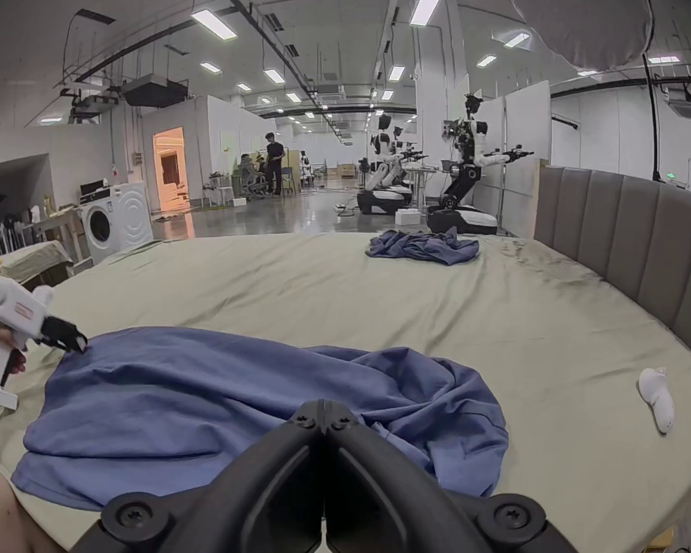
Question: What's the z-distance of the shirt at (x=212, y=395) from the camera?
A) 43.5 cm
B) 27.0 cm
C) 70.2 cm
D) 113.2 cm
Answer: B

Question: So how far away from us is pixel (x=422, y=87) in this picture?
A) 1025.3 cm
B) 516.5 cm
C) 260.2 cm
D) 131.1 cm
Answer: B

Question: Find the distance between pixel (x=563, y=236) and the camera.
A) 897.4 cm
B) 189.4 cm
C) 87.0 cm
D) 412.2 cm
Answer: C

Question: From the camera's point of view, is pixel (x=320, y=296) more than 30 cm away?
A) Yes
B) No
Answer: A

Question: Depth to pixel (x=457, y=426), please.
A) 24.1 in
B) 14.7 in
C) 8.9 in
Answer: C

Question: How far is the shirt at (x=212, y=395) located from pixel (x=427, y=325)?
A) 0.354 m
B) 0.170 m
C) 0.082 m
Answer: A

